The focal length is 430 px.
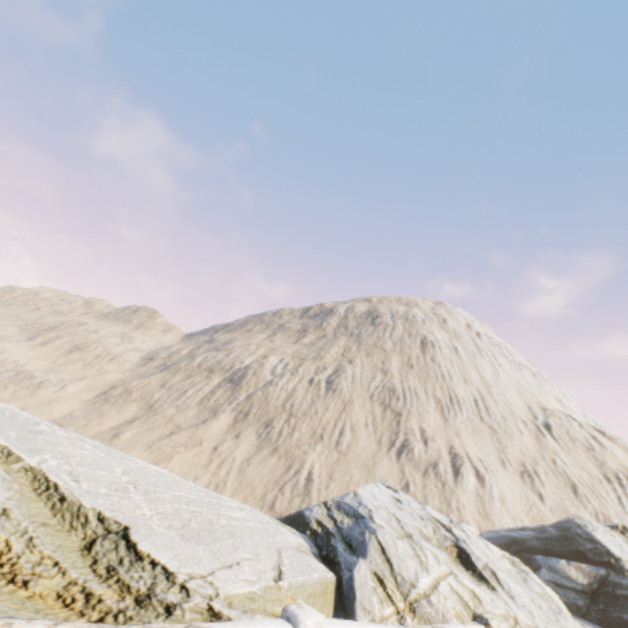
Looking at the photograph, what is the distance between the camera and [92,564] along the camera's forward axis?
902cm

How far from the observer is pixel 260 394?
183 ft

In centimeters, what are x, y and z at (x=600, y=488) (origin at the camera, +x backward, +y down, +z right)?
(-4669, 1999, 3216)

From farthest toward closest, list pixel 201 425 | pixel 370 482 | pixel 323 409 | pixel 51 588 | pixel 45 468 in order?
pixel 323 409 → pixel 201 425 → pixel 370 482 → pixel 45 468 → pixel 51 588

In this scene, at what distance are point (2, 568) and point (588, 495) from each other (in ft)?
175

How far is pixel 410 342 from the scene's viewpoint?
72964 millimetres

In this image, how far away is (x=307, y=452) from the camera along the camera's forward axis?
44685 mm

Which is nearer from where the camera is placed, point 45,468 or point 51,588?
point 51,588

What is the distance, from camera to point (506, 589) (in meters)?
13.6

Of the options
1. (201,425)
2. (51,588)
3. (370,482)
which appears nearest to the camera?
(51,588)

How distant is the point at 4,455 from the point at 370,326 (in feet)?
232

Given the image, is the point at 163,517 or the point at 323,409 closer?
the point at 163,517

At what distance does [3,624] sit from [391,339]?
70.6 m

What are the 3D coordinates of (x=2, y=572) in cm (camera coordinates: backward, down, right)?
(-820, 532, -636)

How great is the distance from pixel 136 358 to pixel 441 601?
75.4m

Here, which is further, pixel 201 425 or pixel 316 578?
pixel 201 425

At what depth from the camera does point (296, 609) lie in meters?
7.71

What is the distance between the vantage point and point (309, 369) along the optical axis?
6305 cm

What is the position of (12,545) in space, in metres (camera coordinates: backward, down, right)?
(-8.61, 4.97, -6.40)

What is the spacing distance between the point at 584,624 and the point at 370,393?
128ft

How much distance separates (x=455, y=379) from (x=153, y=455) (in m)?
43.2

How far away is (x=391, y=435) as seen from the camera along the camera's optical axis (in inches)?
1932

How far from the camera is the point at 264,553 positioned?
11.5 meters
